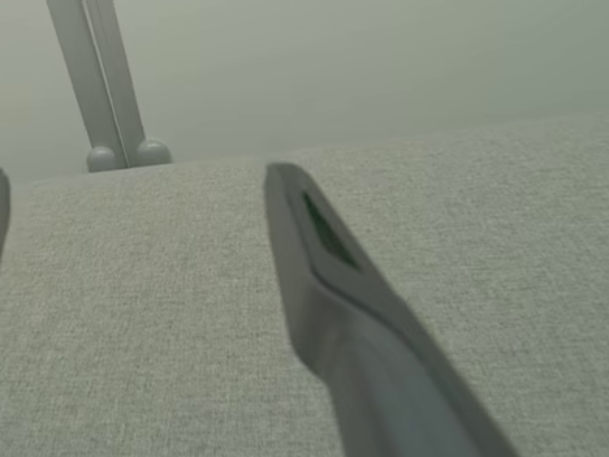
- How far does pixel (365, 104) lie from the point of view of this shot? Roughly is fine. Don't use digits.
- seventy-five centimetres
- Which is at a greater distance from the camera, pixel (541, 452) or pixel (367, 107)?
- pixel (367, 107)
- Give me the depth of pixel (275, 448). Roughly is fine. Don't use digits.
- twenty-six centimetres
- Need to know if pixel (142, 305) is further from the camera than pixel (12, 80). Yes or no?
- no
- Please tell me the depth of pixel (277, 376) as seen from the camera. Roughly is fine. Don't use digits.
- twenty-eight centimetres
